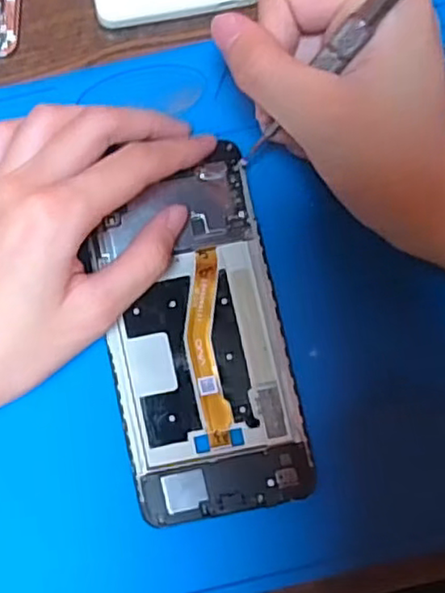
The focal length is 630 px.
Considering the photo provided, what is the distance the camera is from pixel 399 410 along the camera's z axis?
27.6cm

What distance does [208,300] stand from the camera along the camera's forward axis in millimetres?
266

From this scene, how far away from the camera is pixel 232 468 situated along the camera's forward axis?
0.831 feet

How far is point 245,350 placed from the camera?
0.871 ft

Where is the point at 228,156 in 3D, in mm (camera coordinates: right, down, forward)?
(0, -59, 274)

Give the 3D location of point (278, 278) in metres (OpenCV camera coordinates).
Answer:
(0.021, -0.007, 0.273)

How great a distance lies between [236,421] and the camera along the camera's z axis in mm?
260

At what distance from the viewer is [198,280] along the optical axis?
10.49 inches

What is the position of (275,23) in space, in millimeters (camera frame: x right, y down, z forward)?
(16, -95, 232)

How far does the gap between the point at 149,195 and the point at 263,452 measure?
11.4 centimetres

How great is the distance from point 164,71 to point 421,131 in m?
0.115

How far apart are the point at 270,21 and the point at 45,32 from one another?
0.107 meters

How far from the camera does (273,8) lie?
231mm

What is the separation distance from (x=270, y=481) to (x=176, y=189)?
0.124 metres

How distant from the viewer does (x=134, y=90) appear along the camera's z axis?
27.9cm

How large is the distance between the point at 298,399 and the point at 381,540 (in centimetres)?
6.5

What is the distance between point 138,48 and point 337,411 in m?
0.180

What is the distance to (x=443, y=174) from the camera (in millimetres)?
234
